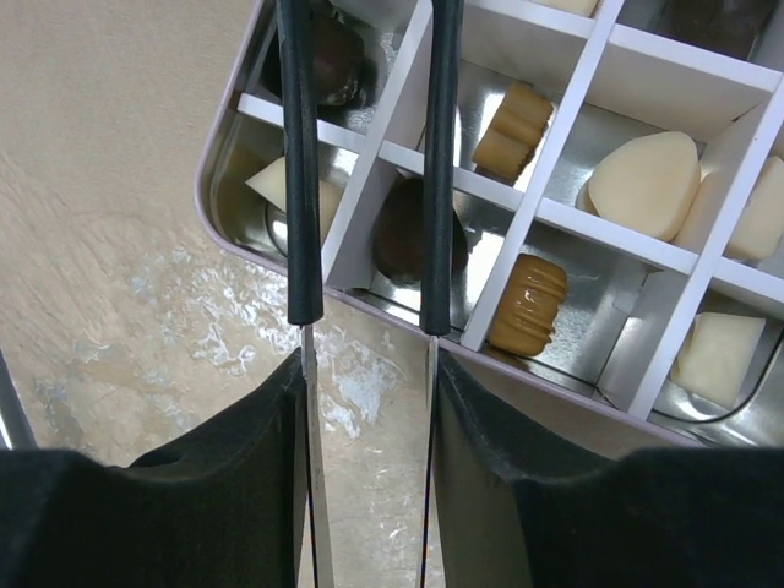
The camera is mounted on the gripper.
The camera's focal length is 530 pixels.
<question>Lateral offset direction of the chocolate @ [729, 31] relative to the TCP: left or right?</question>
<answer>right</answer>
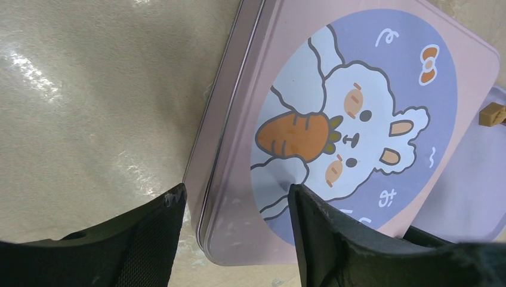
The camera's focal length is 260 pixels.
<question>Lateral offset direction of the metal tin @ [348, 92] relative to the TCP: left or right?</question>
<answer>right</answer>
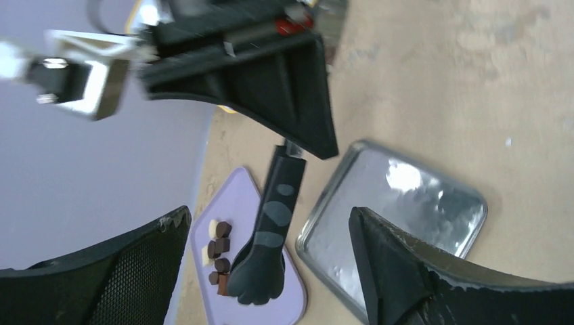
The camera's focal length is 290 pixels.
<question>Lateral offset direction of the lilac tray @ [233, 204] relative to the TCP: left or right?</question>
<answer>left</answer>
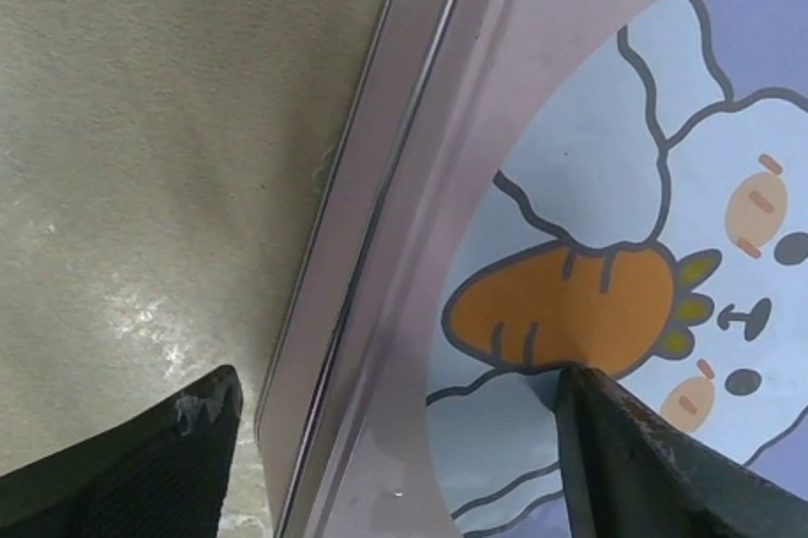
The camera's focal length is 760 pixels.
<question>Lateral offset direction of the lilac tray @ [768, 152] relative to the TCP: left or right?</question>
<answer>right</answer>
